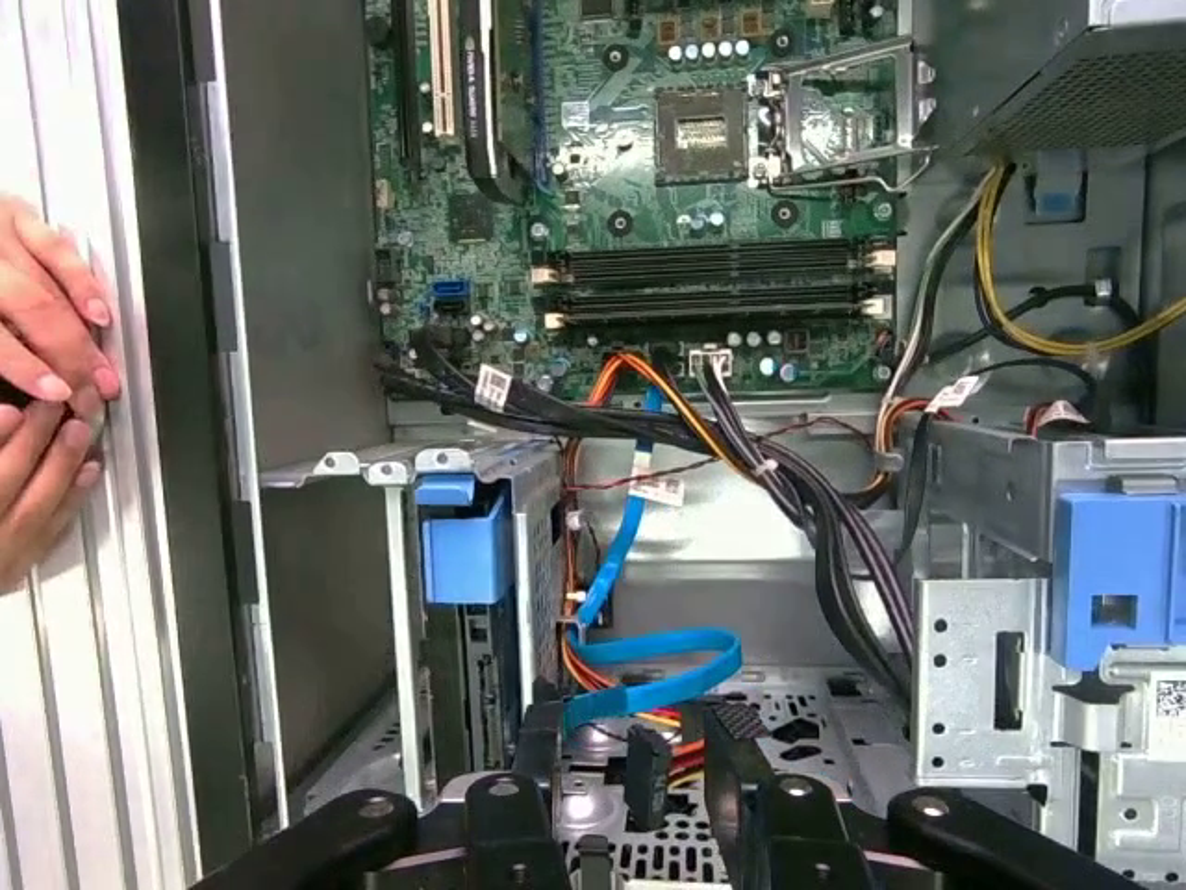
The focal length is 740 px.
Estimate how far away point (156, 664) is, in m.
0.426
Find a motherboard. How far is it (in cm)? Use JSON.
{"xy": [653, 177], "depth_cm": 34.1}
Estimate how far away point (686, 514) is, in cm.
37.4
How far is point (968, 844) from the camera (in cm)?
9.8
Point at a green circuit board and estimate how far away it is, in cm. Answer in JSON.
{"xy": [612, 82], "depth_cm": 33.9}
